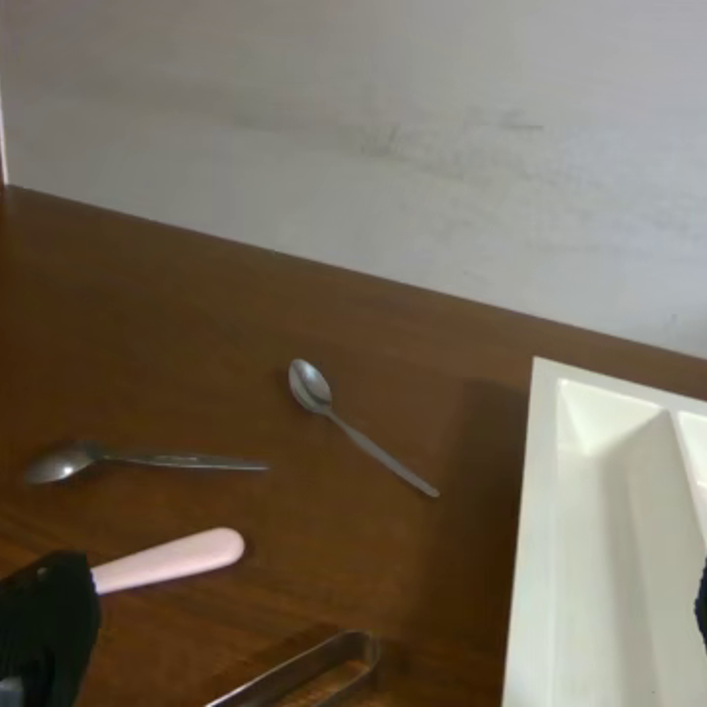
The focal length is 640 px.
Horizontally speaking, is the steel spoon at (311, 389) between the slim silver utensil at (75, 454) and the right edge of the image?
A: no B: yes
B

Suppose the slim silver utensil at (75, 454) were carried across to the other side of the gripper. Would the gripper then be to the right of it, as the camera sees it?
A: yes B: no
B

